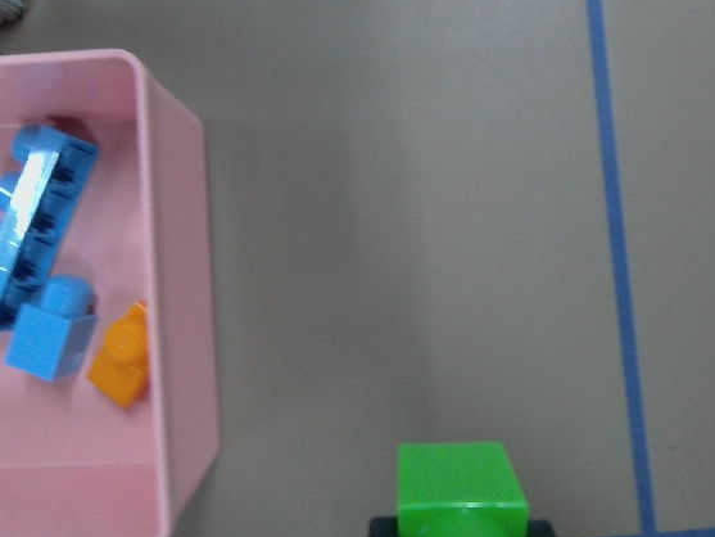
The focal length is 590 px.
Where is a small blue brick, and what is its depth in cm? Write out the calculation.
Position in the image: (55, 325)
Edges: (37, 375), (71, 277)
Apparent size = √((71 − 37)² + (375 − 277)²) = 104 px
Real size ≈ 6.1 cm
Depth = focal length × real size ÷ apparent size = 590 × 6.1 ÷ 104 = 34.6 cm
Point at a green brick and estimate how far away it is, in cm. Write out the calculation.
Position in the image: (460, 492)
Edges: (398, 491), (521, 491)
Apparent size = 521 − 398 = 123 px
Real size ≈ 3.1 cm
Depth = focal length × real size ÷ apparent size = 590 × 3.1 ÷ 123 = 14.9 cm
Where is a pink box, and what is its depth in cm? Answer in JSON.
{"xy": [93, 469], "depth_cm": 38.1}
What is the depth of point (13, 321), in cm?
37.0
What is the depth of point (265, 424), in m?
0.38
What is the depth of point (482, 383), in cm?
38.0
